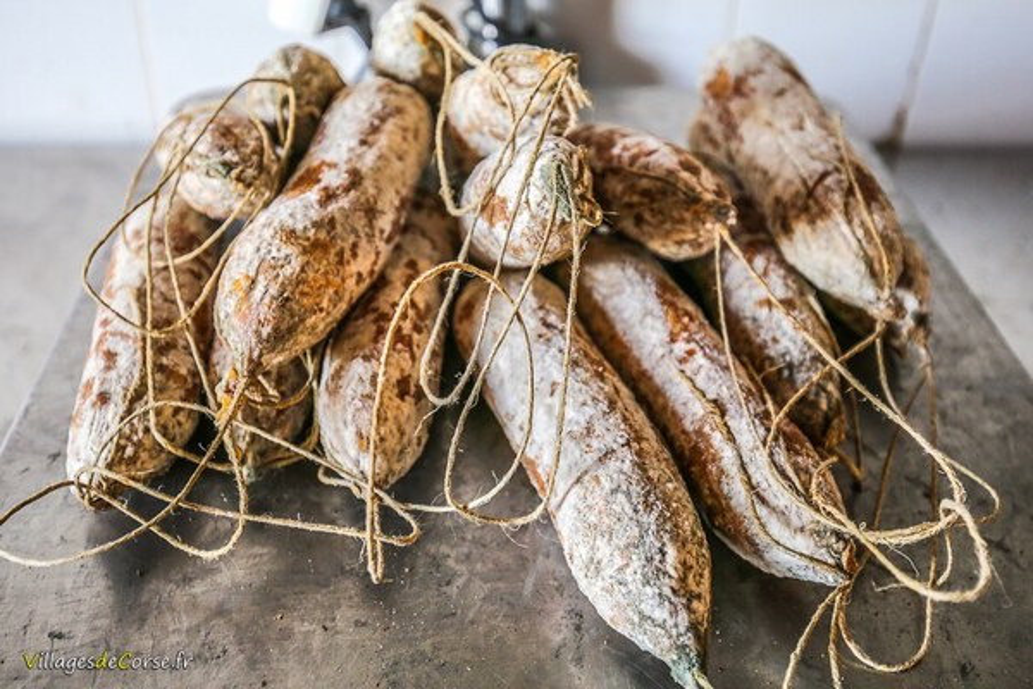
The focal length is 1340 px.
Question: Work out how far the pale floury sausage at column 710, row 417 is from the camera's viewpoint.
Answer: 22.2 in.

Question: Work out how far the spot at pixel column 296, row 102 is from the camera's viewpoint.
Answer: 26.3 in.

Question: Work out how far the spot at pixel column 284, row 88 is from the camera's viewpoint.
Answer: 26.1 in.

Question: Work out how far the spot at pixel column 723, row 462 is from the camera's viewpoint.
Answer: 21.7 in.

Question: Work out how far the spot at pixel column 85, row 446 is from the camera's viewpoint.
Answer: 22.0 in.

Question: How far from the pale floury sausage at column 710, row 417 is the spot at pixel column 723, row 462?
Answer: 0.9 in.

